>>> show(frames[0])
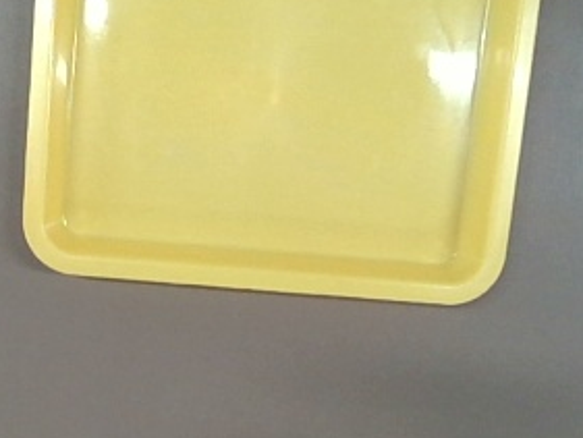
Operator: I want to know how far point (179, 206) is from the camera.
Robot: 56.9 cm
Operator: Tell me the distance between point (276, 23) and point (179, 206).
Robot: 14.4 cm
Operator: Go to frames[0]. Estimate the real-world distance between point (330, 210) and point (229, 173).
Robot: 7.7 cm
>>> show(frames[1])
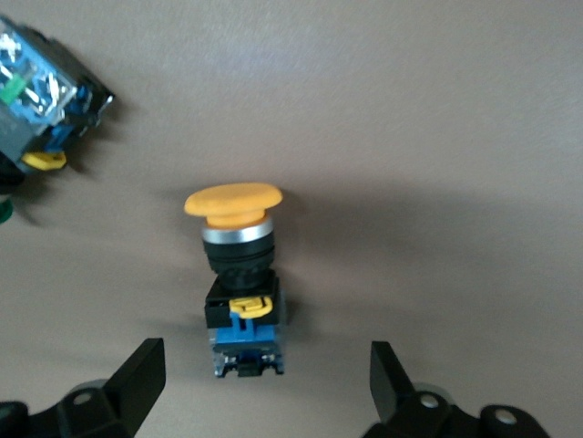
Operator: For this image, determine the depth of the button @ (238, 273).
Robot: 14.2 cm
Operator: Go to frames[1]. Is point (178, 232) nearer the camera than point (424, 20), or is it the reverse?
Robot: point (424, 20)
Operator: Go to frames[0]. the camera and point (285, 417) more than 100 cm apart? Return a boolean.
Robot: false
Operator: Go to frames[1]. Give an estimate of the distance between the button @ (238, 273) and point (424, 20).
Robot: 12.8 cm
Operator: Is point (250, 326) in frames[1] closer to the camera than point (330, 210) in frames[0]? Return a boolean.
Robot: true
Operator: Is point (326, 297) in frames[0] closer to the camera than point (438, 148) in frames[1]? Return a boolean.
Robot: false
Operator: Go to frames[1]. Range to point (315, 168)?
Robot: 16.0 cm
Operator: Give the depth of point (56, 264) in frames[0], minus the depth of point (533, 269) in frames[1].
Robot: 36.7 cm
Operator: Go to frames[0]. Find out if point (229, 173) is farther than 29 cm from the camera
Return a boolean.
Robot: true
